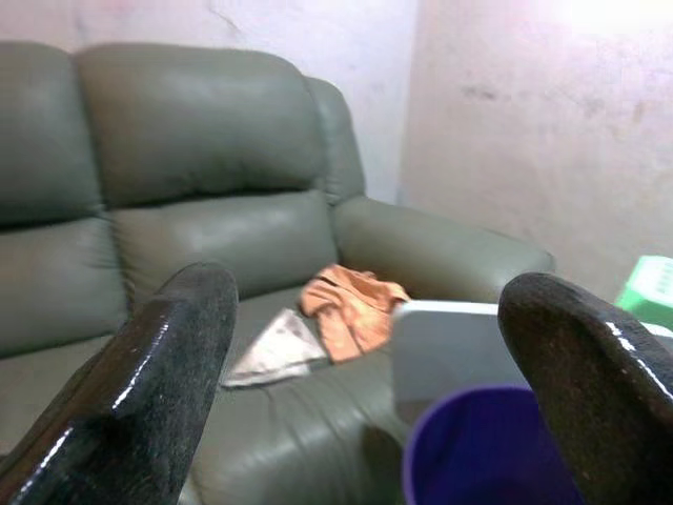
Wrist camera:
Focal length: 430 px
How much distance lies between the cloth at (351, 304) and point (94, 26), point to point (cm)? Taking depth into account, the cloth at (351, 304) and point (94, 26) are 88.0 cm apart.
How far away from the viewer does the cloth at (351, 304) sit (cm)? The distance from the camera to the cloth at (351, 304) is 91.6 cm.
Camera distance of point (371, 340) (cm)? The distance from the camera to point (371, 340) comes out to 85.3 cm.
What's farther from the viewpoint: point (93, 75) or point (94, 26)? Checking point (93, 75) against point (94, 26), the farther from the camera turns out to be point (94, 26).
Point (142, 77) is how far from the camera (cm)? The picture puts point (142, 77) at a depth of 87.8 cm.
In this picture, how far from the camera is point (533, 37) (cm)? From where the picture was taken, point (533, 37) is about 114.5 cm away.
